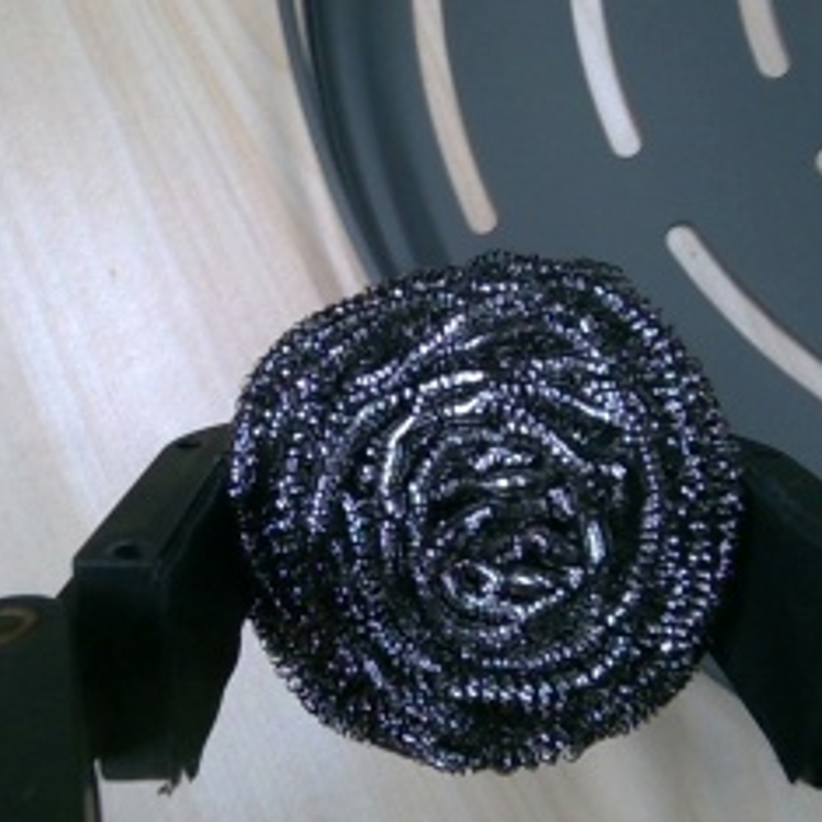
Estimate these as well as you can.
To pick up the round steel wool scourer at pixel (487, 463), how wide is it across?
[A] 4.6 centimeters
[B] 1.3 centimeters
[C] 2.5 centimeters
[A]
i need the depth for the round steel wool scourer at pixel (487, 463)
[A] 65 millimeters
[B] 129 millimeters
[A]
